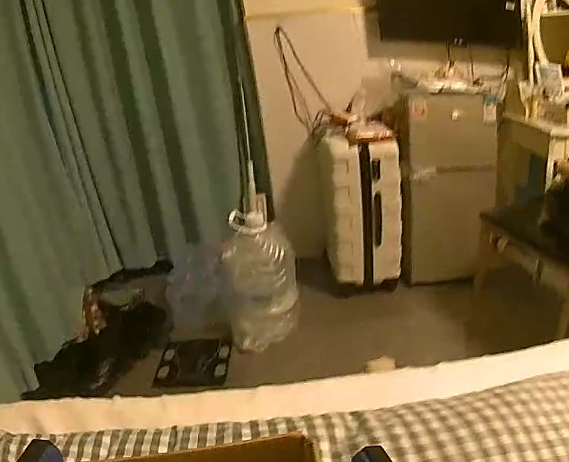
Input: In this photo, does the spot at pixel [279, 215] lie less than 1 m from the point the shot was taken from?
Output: No
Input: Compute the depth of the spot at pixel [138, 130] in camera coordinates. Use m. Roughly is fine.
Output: 1.91 m
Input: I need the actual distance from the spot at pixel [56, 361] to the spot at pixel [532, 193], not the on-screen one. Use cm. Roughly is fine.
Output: 205 cm
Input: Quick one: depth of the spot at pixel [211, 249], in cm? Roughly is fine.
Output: 203 cm
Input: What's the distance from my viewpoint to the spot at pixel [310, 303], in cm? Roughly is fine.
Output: 181 cm
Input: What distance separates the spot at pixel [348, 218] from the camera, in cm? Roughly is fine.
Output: 172 cm
